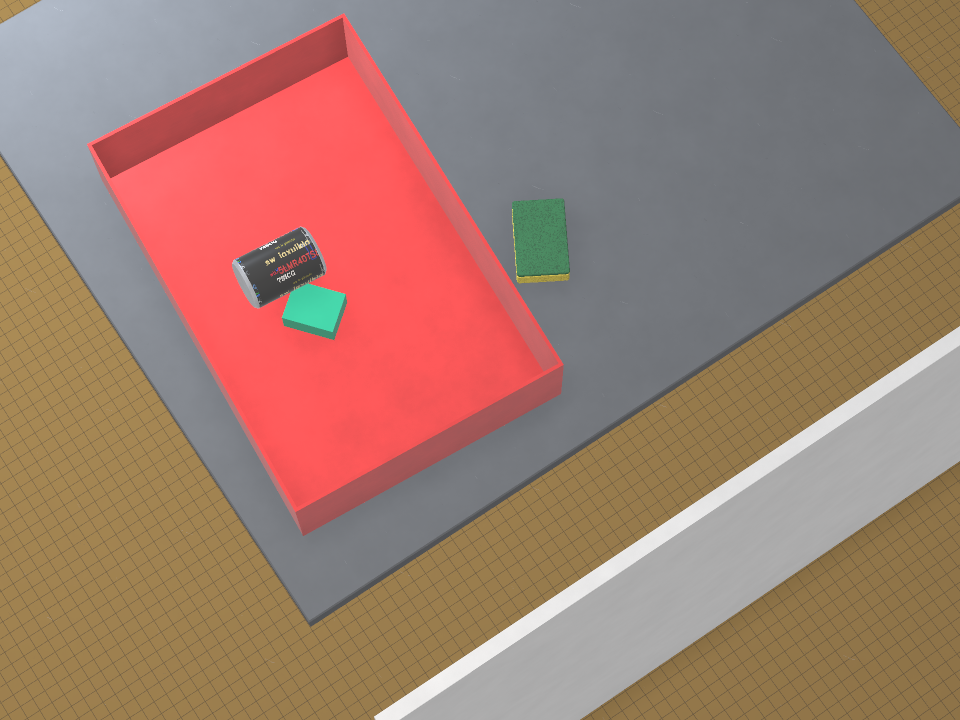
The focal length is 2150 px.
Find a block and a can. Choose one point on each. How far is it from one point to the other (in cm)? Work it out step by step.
Block: pixel (315, 310), depth ≈ 293.4 cm
Can: pixel (279, 267), depth ≈ 288.0 cm
Difference in the image plane ≈ 7.2 cm
Depth difference = 293.4 - 288.0 = 5.4 cm
Total distance = sqrt(difference in the image plane^2 + depth difference^2) = sqrt(7.2^2 + 5.4^2) = 9.0 cm
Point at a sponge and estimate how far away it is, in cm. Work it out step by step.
Pixel: (540, 240)
Opposite edges: (537, 200), (543, 281)
Size in pixels = sqrt((543 - 537)^2 + (281 - 200)^2) = 81 px
True size ≈ 11.8 cm
Distance = focal length * true size / size in pixels = 2150 * 11.8 / 81 = 313.2 cm
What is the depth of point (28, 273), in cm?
376.3
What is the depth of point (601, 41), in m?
3.108
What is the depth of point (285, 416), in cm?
291.7
